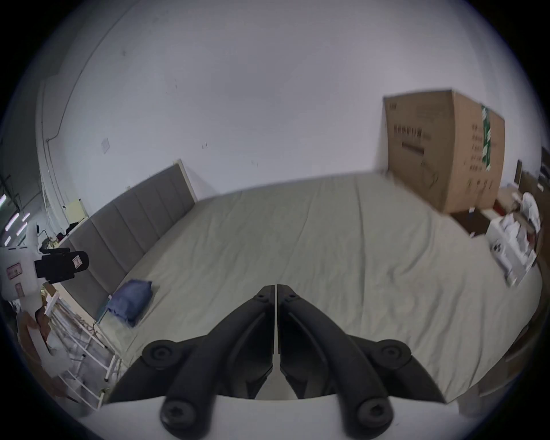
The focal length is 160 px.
The estimated depth of point (168, 168) from the camera is 97 cm.
From the camera's viewpoint, the closer of point (290, 183) and point (176, 251) is point (176, 251).
Point (167, 98) lies at a distance from point (204, 163) of about 64 cm.
Looking through the camera, point (167, 98) is about 83 cm away.
In this image, the depth of point (204, 163) is roughly 111 cm.
The camera is separated from point (141, 149) by 108 cm.
The vector from point (168, 168) to point (290, 183) has a length of 88 cm.
Point (140, 243) has a depth from the camera of 71 cm.
